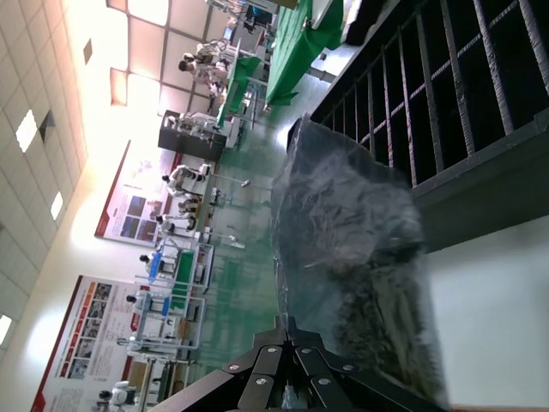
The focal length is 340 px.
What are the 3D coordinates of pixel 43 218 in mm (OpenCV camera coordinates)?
(-4377, 269, 6374)

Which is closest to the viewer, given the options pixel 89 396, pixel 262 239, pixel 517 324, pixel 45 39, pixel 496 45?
pixel 496 45

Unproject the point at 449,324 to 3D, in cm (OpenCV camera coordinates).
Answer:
(23.9, 16.3, 45.2)

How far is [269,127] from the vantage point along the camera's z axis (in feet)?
16.337

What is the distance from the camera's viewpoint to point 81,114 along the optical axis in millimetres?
6962

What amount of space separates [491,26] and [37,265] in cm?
803.0

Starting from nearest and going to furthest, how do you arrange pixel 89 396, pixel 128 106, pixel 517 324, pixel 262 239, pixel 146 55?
pixel 517 324, pixel 262 239, pixel 89 396, pixel 146 55, pixel 128 106

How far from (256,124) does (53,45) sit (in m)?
3.496

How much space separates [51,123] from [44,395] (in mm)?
4942

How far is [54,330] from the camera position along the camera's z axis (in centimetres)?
650.6

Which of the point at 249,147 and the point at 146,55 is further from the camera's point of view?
the point at 146,55

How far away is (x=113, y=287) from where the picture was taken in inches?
280.15

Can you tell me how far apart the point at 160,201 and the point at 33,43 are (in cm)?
408.0

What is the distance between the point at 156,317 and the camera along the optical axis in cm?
646.1

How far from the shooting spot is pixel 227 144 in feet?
22.408

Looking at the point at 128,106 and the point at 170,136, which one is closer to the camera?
the point at 170,136

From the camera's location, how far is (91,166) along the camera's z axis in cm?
790.3

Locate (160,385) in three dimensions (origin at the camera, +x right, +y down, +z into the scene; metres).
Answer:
(-1.910, 3.110, 5.724)

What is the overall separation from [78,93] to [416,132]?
7726 mm

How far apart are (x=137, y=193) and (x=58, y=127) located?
231.2cm

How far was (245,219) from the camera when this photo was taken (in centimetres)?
509.1

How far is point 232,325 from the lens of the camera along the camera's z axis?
4338 mm

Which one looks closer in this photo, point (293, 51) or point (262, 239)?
point (293, 51)
